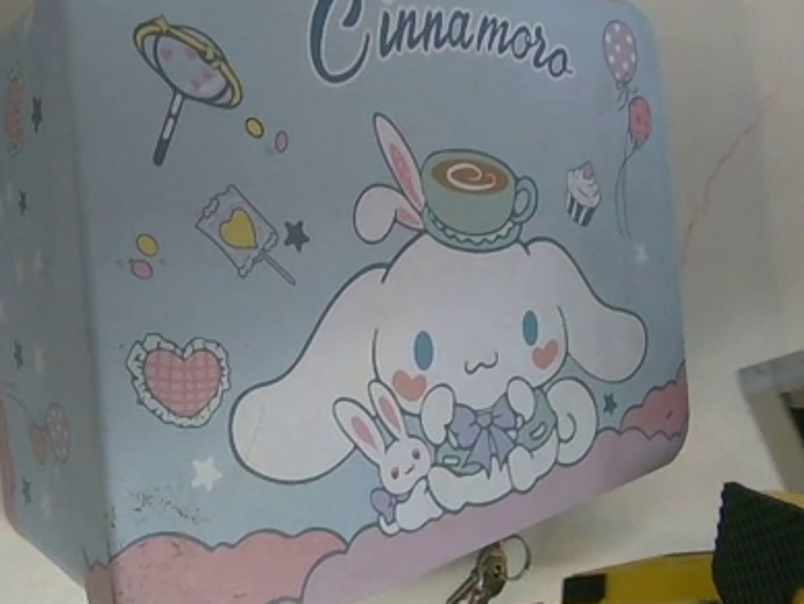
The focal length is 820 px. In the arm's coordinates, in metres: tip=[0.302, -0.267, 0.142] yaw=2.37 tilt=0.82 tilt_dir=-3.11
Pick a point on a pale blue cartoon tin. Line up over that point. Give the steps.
Pale blue cartoon tin: pixel (337, 255)
Spot straight below the gripper: (141, 477)
Gap right in the picture ≈ 0.039 m
Gap up in the picture ≈ 0.037 m
Picture right, in the arm's axes = (cos(yaw), sin(yaw)) = (cos(2.37), sin(2.37)) = (-0.717, 0.697)
Picture up, in the arm's axes = (-sin(yaw), cos(yaw)) = (-0.697, -0.717)
Move = gap right × picture right + gap up × picture up = 0.039 × (-0.717, 0.697) + 0.037 × (-0.697, -0.717) = (-0.054, 0.001) m
New position = tip + move = (0.302, -0.267) + (-0.054, 0.001) = (0.248, -0.266) m
Distance to move = √((-0.054)² + 0.001²) = 0.054 m
Lined up already (within 0.02 m)? 0.054 ≥ 0.02, so no
